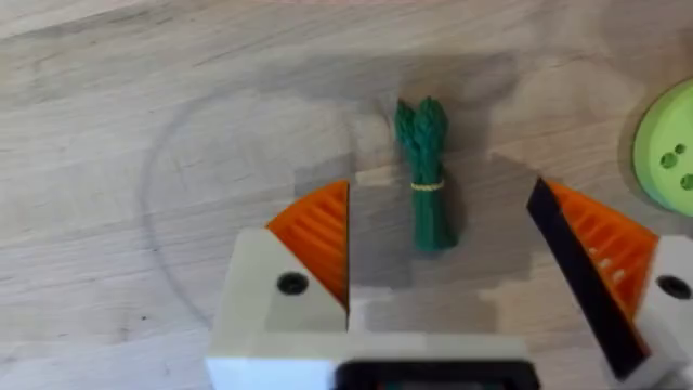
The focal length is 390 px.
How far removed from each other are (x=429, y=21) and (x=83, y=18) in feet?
0.785

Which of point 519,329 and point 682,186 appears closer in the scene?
point 682,186

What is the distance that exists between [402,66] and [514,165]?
0.102m

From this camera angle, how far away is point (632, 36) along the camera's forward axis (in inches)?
10.01

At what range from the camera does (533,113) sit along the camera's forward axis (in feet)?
0.867

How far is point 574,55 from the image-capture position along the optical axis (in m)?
0.258

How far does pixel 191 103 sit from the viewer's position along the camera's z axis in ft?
0.911

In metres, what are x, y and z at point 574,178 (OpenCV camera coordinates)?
(0.156, -0.014, 0.266)

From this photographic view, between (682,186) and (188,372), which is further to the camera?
(188,372)

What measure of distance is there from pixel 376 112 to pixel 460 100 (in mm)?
57

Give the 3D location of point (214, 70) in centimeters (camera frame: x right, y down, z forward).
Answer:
(-9.0, -8.9, 27.5)

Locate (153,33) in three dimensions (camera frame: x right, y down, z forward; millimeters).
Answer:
(-133, -116, 275)

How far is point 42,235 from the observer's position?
11.42 inches

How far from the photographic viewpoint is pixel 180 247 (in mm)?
283

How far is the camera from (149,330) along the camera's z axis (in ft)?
0.952

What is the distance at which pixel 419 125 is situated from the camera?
0.232 m

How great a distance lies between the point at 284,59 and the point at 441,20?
0.355 feet

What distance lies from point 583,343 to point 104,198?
35.4cm

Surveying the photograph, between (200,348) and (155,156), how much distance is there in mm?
143

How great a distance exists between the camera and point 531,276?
0.890 ft

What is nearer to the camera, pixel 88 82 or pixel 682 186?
pixel 682 186
